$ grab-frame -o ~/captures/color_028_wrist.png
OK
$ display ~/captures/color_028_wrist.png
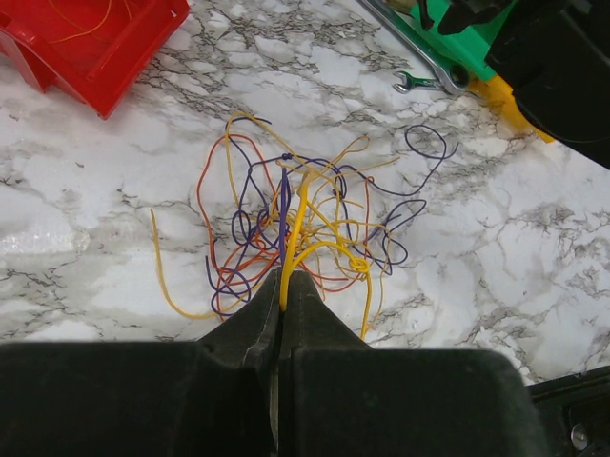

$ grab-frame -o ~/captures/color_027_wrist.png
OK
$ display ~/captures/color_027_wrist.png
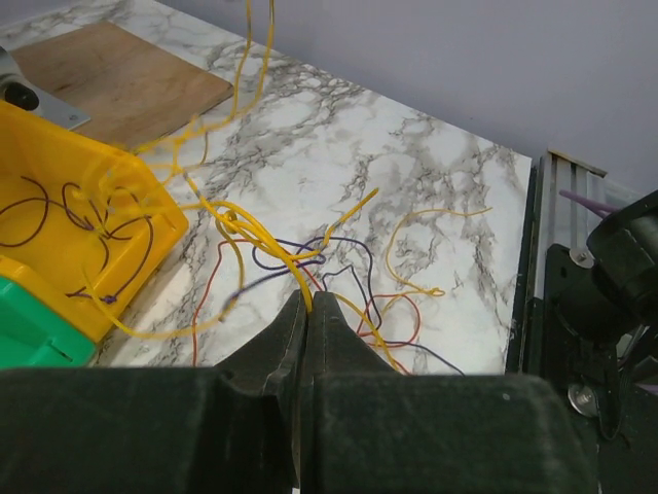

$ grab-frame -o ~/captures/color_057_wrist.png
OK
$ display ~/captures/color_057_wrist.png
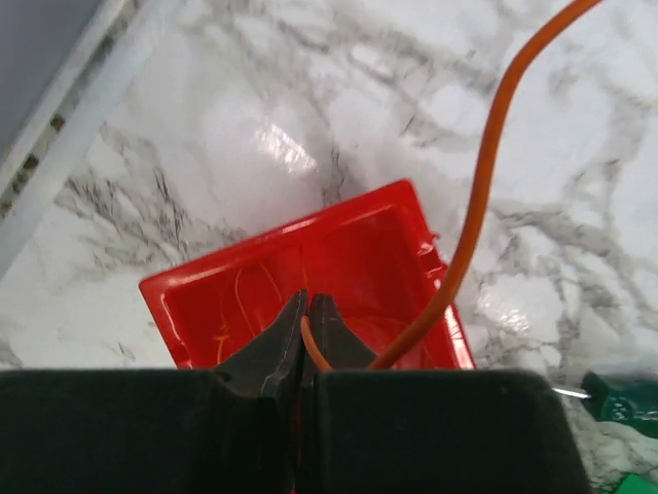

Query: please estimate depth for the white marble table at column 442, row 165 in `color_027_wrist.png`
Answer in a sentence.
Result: Along the camera's viewing axis, the white marble table at column 442, row 165 in `color_027_wrist.png` is 0.529 metres out.
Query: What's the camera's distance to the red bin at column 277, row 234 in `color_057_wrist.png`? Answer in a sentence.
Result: Measured from the camera, the red bin at column 277, row 234 in `color_057_wrist.png` is 0.163 metres away.
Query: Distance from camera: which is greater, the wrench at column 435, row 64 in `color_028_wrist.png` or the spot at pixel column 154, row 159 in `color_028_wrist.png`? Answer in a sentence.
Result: Of the wrench at column 435, row 64 in `color_028_wrist.png` and the spot at pixel column 154, row 159 in `color_028_wrist.png`, the one sitting further away is the wrench at column 435, row 64 in `color_028_wrist.png`.
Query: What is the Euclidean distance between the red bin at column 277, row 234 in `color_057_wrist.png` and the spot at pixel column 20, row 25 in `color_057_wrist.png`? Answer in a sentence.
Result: From the red bin at column 277, row 234 in `color_057_wrist.png` to the spot at pixel column 20, row 25 in `color_057_wrist.png` it is 0.193 metres.
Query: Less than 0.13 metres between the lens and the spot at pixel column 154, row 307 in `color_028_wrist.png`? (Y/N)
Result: N
